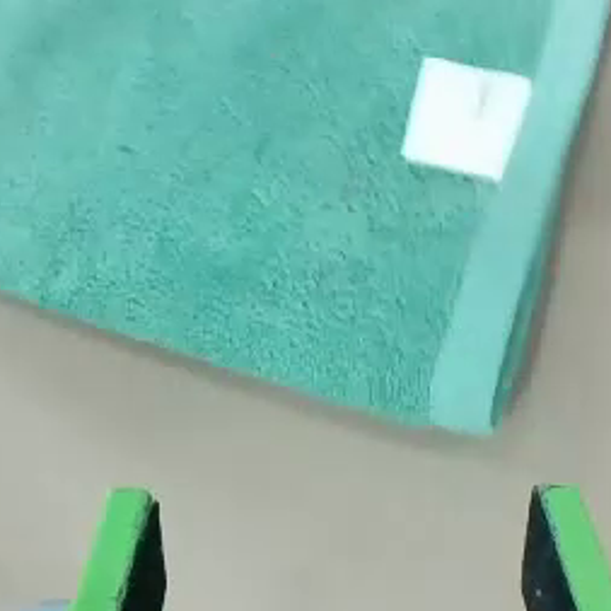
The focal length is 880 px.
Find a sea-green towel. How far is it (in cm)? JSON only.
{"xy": [112, 85], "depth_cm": 31.2}
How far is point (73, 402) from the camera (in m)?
0.337
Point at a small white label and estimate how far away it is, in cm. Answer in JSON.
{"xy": [467, 109], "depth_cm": 26.1}
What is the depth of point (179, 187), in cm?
30.5
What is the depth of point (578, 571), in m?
0.119
